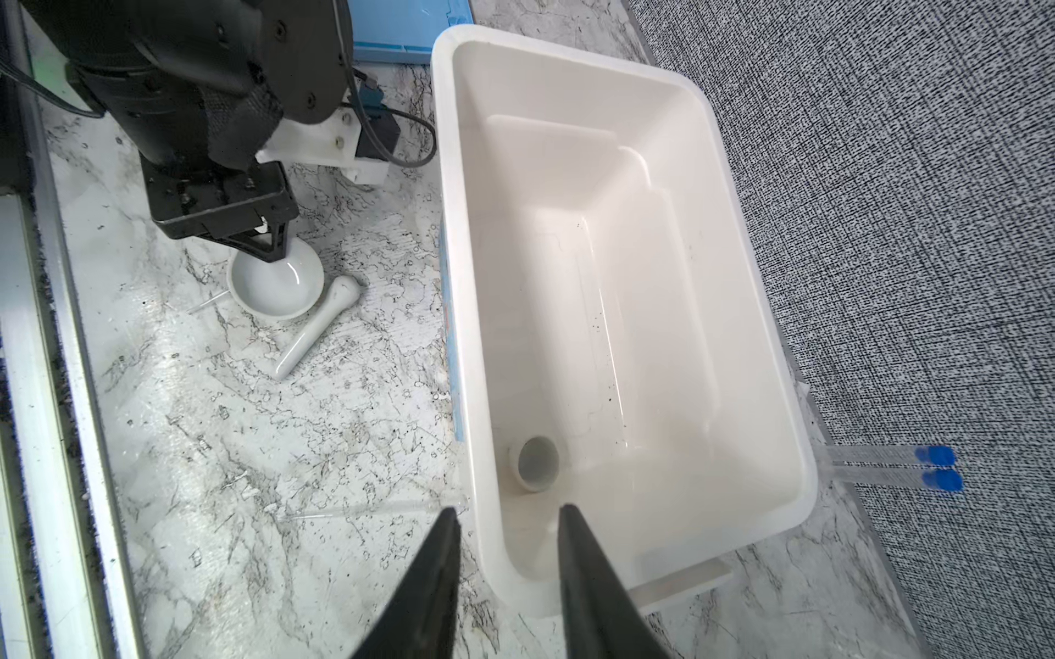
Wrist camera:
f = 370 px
If the white pestle were pushed to the right in the image, would it end up nearer the photo's centre?
a) no
b) yes
b
Sweeping sideways from the photo's centre, which direction gets you to the edge without ever passing the white pestle, right or left?
a) left
b) right
b
